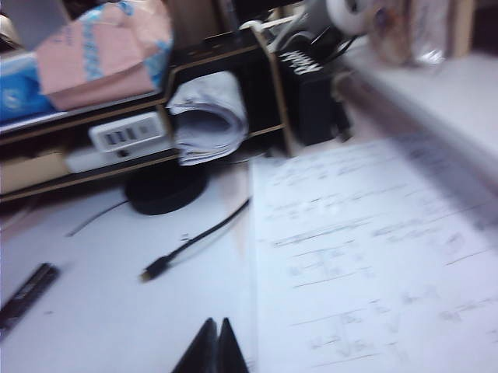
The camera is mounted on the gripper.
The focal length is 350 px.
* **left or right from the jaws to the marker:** Left.
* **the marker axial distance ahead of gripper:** 145mm.
